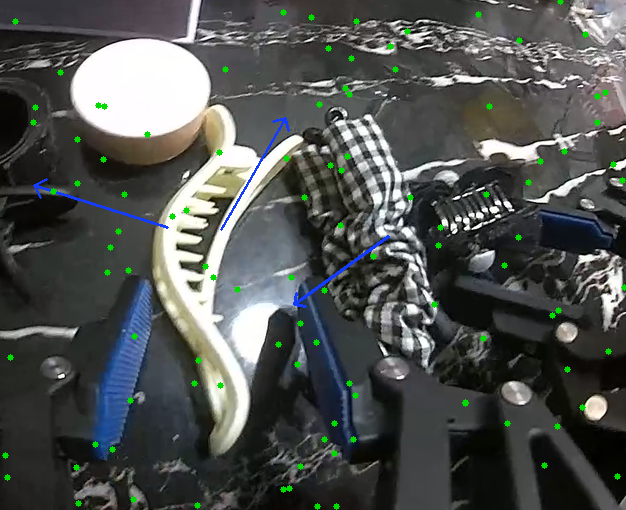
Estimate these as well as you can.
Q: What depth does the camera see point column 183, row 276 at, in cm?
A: Roughly 12.7 cm
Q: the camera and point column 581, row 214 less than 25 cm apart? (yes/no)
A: Yes
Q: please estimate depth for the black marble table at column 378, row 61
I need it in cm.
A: Roughly 21.5 cm
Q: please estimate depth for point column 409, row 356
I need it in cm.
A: Roughly 11.7 cm
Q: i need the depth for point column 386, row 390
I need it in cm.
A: Roughly 8.2 cm
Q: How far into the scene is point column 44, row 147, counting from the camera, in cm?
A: Roughly 11.2 cm
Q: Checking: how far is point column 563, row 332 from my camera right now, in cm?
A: Roughly 11.2 cm
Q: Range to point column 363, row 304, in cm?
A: Roughly 13.0 cm
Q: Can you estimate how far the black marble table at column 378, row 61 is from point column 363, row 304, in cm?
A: Roughly 14.8 cm
